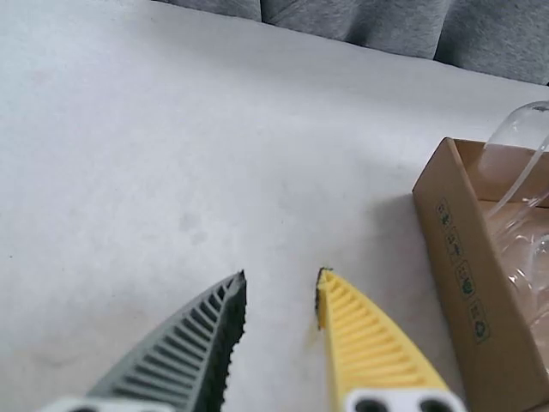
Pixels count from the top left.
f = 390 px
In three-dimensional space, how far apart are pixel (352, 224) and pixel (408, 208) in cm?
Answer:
about 4.5 cm
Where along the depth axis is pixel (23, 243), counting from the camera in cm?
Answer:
about 19.0 cm
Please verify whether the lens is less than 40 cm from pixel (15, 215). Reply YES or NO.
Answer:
YES
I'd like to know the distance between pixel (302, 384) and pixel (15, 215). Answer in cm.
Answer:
about 16.4 cm
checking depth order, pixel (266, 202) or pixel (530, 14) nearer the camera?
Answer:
pixel (266, 202)
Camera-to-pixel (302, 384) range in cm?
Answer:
about 17.9 cm
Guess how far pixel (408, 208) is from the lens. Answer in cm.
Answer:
about 25.4 cm
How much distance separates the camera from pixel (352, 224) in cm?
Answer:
about 23.7 cm
